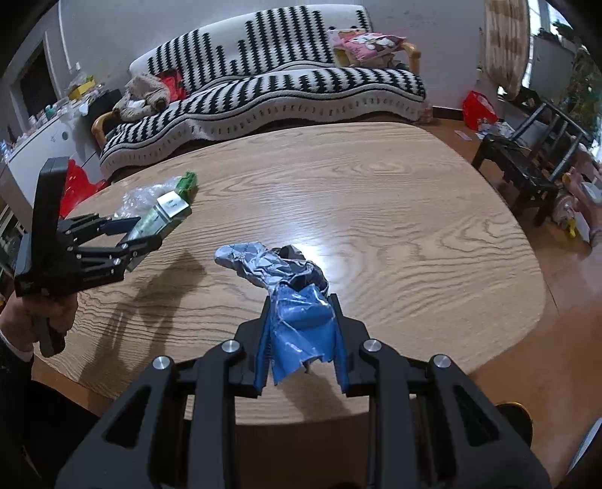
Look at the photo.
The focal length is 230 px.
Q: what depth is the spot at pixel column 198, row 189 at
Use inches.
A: About 14.8 in.
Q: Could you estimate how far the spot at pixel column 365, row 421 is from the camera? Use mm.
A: About 145 mm.
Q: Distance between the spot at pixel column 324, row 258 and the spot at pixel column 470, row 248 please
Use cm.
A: About 18.6 cm.
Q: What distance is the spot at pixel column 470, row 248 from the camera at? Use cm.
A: About 23.2 cm.
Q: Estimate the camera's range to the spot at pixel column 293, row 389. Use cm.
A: About 17.1 cm.
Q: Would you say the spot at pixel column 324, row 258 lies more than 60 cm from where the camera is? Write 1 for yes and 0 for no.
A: 0
